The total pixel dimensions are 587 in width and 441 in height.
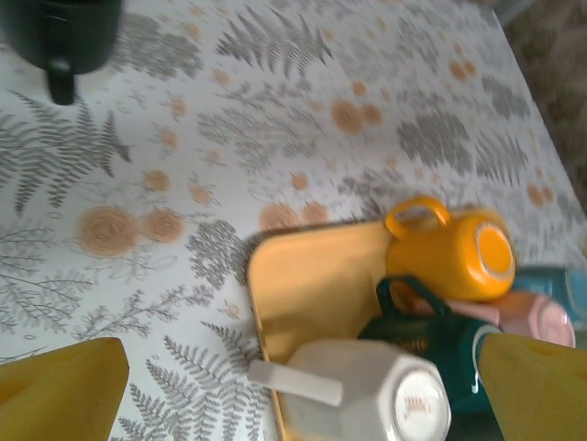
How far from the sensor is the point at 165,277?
0.279m

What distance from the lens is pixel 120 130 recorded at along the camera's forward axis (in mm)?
299

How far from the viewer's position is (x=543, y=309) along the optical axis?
301mm

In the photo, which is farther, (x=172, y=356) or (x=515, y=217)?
(x=515, y=217)

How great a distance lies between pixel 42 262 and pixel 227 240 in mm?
134

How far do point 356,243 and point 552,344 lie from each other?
28.9cm

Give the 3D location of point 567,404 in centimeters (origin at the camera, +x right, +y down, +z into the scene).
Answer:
(4.9, 3.3, 6.5)

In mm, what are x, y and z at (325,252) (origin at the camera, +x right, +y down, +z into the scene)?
(28, 30, 349)

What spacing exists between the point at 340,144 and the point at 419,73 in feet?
0.728

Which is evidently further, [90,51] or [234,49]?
[234,49]

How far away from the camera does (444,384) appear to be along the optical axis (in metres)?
0.254

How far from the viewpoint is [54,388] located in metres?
0.068

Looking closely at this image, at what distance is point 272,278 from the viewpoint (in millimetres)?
315

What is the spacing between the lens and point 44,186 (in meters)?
0.260

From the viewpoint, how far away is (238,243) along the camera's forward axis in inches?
12.44

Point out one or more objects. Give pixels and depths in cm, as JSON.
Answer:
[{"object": "orange mug", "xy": [450, 253], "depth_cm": 31.0}, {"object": "black mug", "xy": [65, 32], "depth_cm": 21.3}, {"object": "white mug", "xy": [367, 390], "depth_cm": 21.1}, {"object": "yellow tray", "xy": [312, 275], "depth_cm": 33.5}]

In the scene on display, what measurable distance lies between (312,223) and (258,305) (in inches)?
3.97

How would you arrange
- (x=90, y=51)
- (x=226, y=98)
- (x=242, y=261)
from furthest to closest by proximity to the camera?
(x=226, y=98) → (x=242, y=261) → (x=90, y=51)
